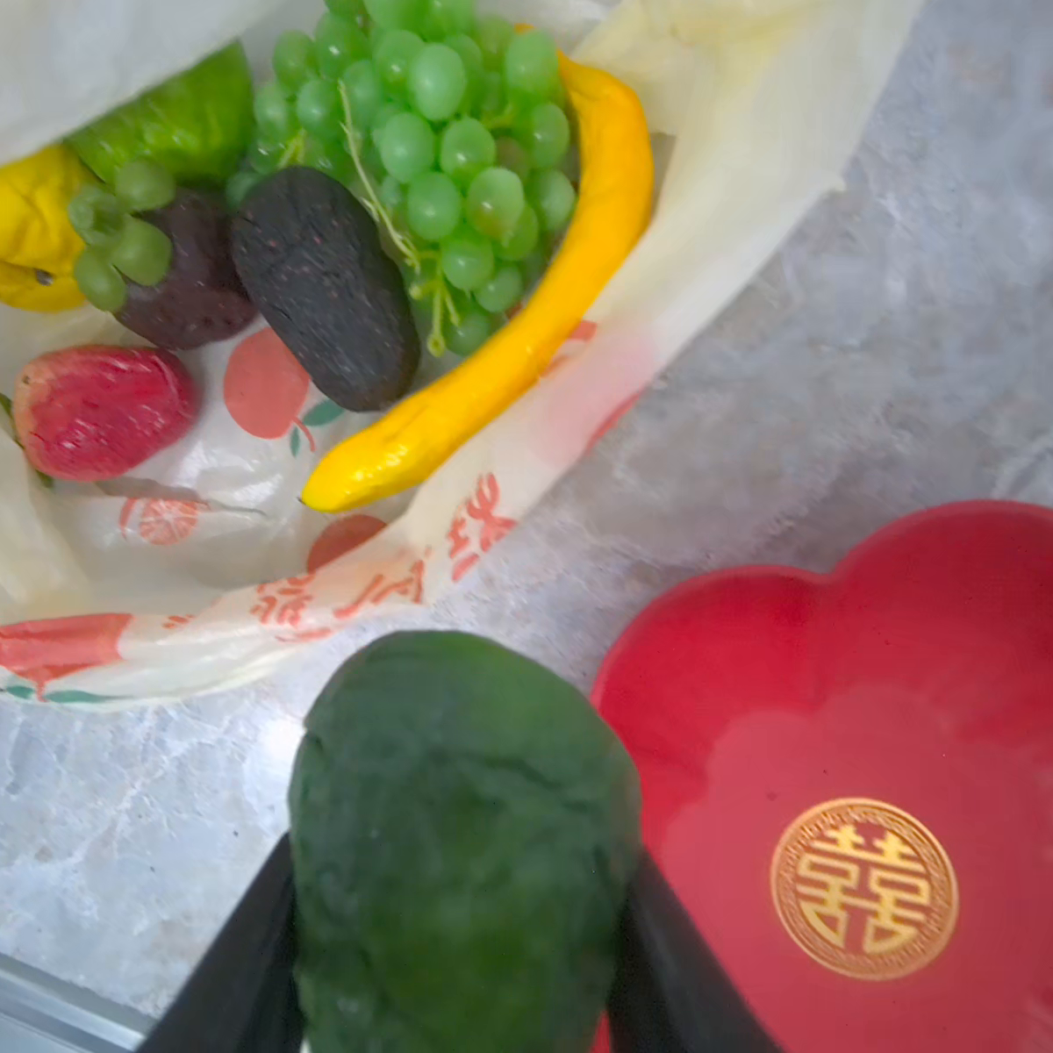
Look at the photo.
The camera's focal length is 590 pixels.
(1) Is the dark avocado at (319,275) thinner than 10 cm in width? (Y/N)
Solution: Y
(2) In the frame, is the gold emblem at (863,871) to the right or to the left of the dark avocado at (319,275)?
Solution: right
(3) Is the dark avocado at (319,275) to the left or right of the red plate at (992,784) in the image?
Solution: left
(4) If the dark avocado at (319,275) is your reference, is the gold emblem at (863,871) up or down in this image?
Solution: down
